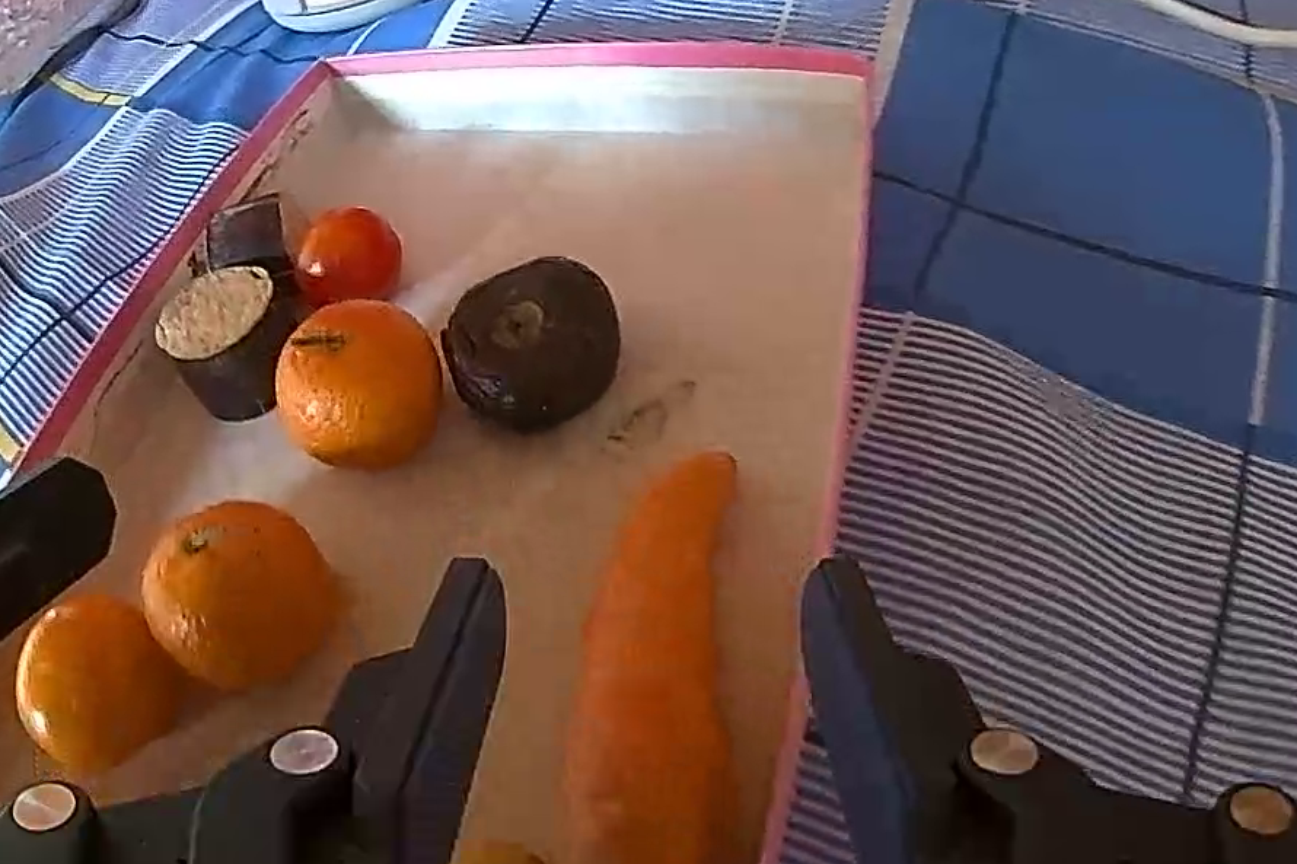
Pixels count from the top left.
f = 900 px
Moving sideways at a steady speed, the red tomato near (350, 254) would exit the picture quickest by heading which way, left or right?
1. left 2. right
1
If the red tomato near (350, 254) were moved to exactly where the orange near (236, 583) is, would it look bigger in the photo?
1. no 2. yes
2
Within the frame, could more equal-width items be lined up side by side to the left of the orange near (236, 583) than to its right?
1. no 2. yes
1
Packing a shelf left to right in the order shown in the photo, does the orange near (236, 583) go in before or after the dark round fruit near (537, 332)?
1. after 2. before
2
